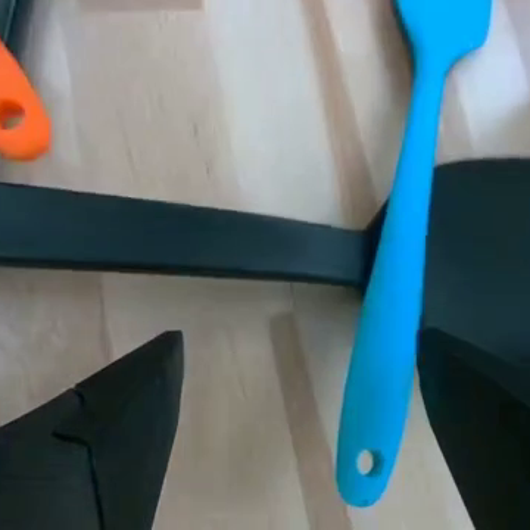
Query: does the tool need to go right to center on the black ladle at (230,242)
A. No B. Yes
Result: A
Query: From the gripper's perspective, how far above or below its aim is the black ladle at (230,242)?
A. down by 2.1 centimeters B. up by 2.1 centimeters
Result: B
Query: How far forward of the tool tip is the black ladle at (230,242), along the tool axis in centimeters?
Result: 1.9 centimeters
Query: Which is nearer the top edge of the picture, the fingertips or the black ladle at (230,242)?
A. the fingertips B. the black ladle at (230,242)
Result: B
